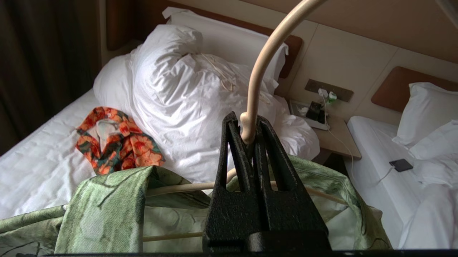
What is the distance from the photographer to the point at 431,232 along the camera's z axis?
925mm

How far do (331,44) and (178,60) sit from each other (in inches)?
41.29

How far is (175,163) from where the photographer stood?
2.970 ft

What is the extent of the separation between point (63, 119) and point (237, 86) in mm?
794

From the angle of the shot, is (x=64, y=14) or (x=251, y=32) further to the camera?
(x=64, y=14)

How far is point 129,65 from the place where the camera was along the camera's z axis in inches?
43.00

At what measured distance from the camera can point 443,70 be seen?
147.5 centimetres

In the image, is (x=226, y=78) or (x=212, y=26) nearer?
(x=226, y=78)

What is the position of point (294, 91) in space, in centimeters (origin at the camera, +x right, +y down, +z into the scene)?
(48.1, -28.2, 170.1)

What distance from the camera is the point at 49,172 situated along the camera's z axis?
824 mm

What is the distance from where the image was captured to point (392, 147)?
144.7cm

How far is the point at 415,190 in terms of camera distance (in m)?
1.184

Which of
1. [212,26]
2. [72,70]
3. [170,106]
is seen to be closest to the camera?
[170,106]

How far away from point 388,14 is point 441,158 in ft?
2.833

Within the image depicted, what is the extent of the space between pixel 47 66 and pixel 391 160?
2.253m

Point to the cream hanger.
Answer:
[263,64]

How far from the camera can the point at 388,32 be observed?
1.392m

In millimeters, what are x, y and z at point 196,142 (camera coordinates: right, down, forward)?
(-124, 51, 880)
